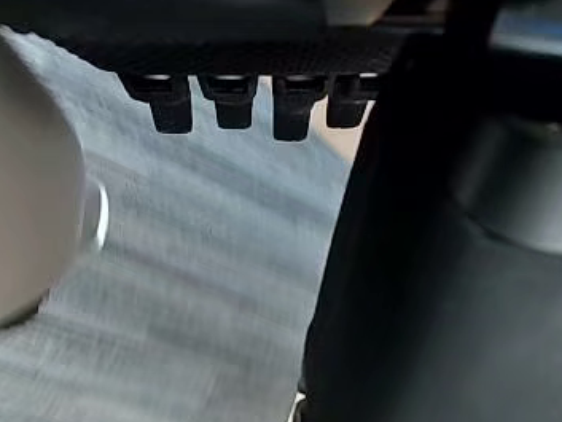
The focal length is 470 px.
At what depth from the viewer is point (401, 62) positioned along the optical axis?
2.16 inches

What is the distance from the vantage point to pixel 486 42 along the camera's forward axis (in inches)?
1.92

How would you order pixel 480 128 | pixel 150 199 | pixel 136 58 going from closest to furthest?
pixel 480 128
pixel 136 58
pixel 150 199

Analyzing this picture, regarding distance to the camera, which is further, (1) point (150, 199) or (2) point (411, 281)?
(1) point (150, 199)

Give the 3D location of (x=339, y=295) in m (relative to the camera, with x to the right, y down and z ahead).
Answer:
(0.008, 0.011, 0.063)

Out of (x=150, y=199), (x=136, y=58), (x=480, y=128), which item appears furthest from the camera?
(x=150, y=199)

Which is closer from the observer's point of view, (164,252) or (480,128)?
(480,128)

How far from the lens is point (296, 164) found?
662 millimetres

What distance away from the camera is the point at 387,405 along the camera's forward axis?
0.06 metres

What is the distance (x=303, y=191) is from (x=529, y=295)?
61.9 centimetres

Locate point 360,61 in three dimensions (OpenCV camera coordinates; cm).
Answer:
(1.2, -2.3, 7.4)

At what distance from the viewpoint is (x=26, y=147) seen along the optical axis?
11.1 cm

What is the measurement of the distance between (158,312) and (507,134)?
0.56m

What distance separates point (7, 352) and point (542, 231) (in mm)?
562

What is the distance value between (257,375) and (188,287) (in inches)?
6.04

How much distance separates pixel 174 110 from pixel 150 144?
455 mm

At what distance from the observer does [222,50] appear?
0.258ft

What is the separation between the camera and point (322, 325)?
0.07 metres

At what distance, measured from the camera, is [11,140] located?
10.5cm

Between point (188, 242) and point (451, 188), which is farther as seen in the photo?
point (188, 242)

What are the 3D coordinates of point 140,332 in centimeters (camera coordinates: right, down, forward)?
(-16.6, 14.3, 55.6)

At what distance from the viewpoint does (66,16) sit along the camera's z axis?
2.20 inches

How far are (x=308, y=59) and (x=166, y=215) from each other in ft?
1.70
